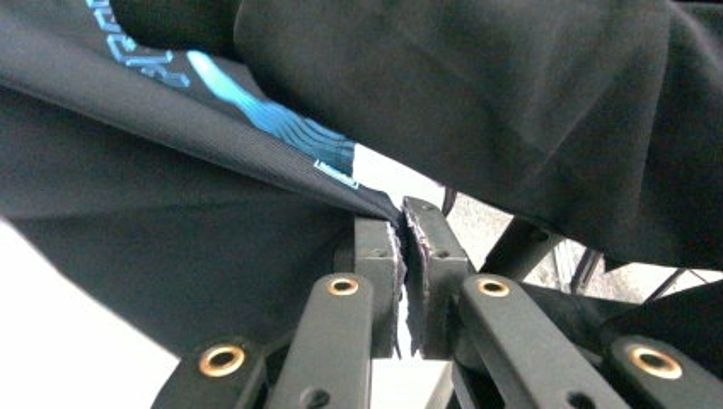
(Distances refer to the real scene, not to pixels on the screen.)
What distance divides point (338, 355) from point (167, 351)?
16.8cm

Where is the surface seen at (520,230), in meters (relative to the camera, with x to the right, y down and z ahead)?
(0.210, 0.034, 0.487)

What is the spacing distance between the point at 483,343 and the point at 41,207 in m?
0.216

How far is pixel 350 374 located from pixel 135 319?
0.581 feet

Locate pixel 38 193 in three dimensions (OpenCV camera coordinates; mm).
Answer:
(-158, -6, 179)

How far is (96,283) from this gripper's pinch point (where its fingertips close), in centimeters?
16.2

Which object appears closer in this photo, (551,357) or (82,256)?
(551,357)

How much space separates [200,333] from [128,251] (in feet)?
0.177

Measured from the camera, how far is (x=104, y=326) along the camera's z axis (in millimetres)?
180

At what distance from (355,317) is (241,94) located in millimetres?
274

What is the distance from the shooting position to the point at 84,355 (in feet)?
0.558

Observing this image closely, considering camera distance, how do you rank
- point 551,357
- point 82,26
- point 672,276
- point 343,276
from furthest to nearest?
point 672,276
point 82,26
point 343,276
point 551,357

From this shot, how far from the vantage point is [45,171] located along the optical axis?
178 millimetres

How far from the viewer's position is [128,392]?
0.169m

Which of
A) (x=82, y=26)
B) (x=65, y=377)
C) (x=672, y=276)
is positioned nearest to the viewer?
(x=65, y=377)

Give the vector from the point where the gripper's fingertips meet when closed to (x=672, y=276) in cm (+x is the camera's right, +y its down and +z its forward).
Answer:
(105.2, 23.9, 114.0)

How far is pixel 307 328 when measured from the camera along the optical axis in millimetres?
60

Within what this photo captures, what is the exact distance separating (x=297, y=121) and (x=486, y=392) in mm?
260

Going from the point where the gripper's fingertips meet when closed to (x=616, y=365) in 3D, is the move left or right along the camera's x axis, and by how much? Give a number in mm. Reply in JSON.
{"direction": "right", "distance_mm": 28}

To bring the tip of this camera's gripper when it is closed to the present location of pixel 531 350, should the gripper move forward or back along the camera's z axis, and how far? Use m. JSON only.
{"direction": "back", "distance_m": 0.059}

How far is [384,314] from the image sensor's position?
82mm

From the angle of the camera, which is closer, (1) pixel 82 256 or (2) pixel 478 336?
(2) pixel 478 336

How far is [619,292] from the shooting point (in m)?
1.361

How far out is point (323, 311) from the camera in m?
0.065

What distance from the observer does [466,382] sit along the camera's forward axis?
71 mm

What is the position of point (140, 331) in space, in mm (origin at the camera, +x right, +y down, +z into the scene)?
(-111, 64, 184)

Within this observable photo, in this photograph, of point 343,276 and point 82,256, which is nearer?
point 343,276
